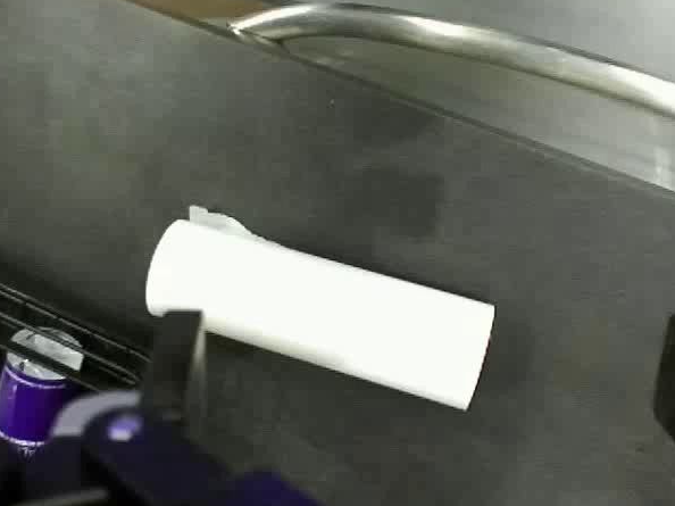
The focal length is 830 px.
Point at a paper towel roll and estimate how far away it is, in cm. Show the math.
Pixel: (326, 309)
Opposite edges: (151, 262), (483, 359)
Span in the image = √((483 - 151)² + (359 - 262)²) = 346 px
Physical span ≈ 20.7 cm
Depth = focal length × physical span / span in the image = 830 × 20.7 / 346 = 49.7 cm
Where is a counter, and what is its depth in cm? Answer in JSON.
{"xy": [31, 106], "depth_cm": 58.7}
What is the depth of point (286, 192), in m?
0.550
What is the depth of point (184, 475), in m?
0.102
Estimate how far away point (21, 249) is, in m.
0.622
